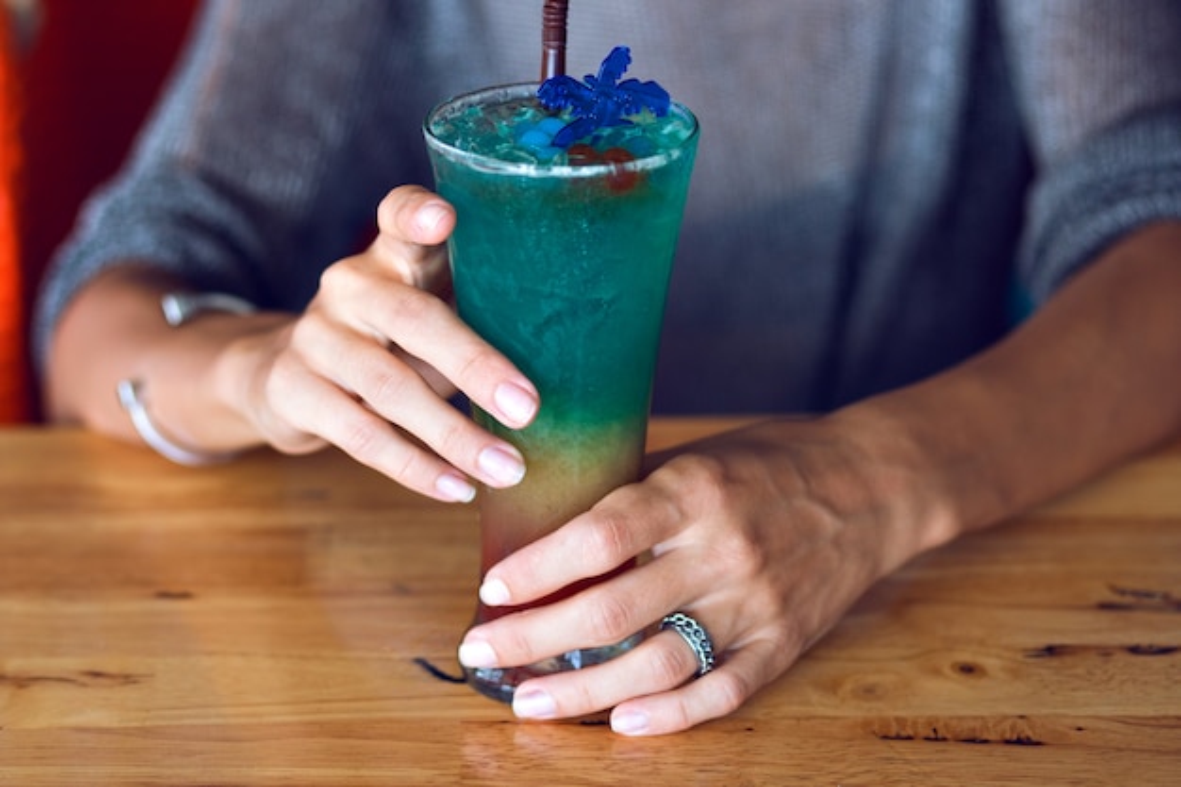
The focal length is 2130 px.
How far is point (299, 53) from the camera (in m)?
0.922
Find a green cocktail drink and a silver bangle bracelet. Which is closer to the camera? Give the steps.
Green cocktail drink: pixel (561, 301), depth ≈ 60.1 cm
Silver bangle bracelet: pixel (134, 387), depth ≈ 78.7 cm
Comparison: 60.1 < 78.7
Closer: green cocktail drink
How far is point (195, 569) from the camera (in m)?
0.719
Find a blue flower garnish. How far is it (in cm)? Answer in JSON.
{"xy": [600, 99], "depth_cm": 58.7}
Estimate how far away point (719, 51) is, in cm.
97.4
